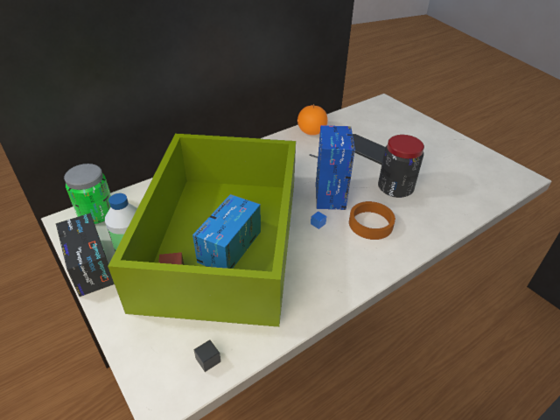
Q: Tell me the distance from the viewpoint to the box at (84, 255).
(1) 139.5 cm
(2) 74.0 cm
(3) 262.7 cm
A: 2
Q: Tell me the distance from the viewpoint to point (314, 119).
(1) 1146.6 cm
(2) 528.6 cm
(3) 112.4 cm
(4) 243.7 cm
A: 3
Q: Tell me the distance from the viewpoint to the jar at (401, 165).
(1) 44.0 cm
(2) 192.8 cm
(3) 403.7 cm
(4) 92.1 cm
A: 4
Q: Tell me the distance from the viewpoint to point (249, 111).
(1) 133.5 cm
(2) 82.9 cm
A: 1
